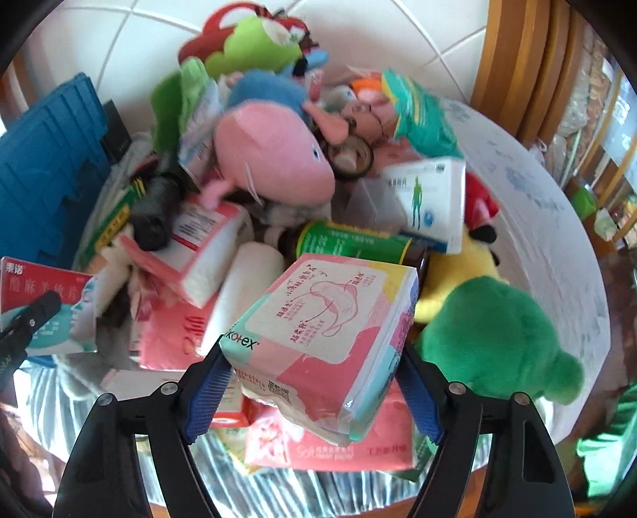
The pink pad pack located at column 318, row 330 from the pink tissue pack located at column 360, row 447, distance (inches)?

The Euclidean distance from the pink pad pack located at column 318, row 330 to the pink tissue pack located at column 360, row 447 measures 3 in.

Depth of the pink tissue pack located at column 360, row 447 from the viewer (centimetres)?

From where the picture was taken, the pink tissue pack located at column 360, row 447 is about 12 cm away.

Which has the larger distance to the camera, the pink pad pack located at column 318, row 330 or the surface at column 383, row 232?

Out of the pink pad pack located at column 318, row 330 and the surface at column 383, row 232, the one further from the camera is the surface at column 383, row 232.

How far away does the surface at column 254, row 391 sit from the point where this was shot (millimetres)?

Along the camera's viewing axis, the surface at column 254, row 391 is 93 mm out.

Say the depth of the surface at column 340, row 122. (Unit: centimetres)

The surface at column 340, row 122 lies at roughly 23 cm from the camera.

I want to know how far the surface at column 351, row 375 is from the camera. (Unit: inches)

From the viewpoint of this photo, the surface at column 351, row 375 is 3 in away.

